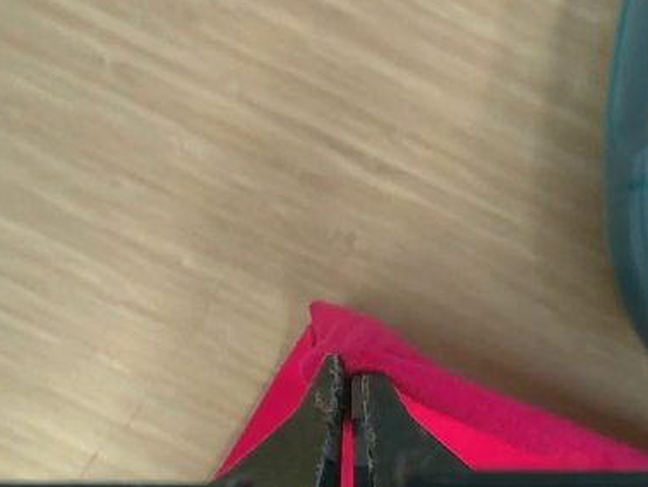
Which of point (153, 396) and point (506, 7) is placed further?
point (506, 7)

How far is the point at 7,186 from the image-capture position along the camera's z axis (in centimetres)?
28.2

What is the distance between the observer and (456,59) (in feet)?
0.952

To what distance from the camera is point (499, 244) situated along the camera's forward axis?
281 millimetres

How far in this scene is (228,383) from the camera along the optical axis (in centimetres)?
27.3

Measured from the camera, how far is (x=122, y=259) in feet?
0.914

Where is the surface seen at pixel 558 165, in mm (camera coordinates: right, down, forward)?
(100, -33, 285)

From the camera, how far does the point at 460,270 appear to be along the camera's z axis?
0.279 meters

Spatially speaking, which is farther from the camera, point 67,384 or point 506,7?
point 506,7

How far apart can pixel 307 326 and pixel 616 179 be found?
13.1 cm

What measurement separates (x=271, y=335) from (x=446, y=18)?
0.154m

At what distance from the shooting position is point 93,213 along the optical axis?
28.1cm

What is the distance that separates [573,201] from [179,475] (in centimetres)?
19.9

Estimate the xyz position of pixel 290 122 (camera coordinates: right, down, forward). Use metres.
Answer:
(-0.013, -0.050, 0.286)

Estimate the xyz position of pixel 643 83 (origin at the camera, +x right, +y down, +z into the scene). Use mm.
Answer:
(102, -51, 212)

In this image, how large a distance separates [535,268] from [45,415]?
0.686 feet

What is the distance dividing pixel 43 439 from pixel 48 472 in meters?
0.013

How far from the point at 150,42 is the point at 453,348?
7.04 inches

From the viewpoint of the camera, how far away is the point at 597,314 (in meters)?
0.277

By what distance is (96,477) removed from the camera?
0.879 feet
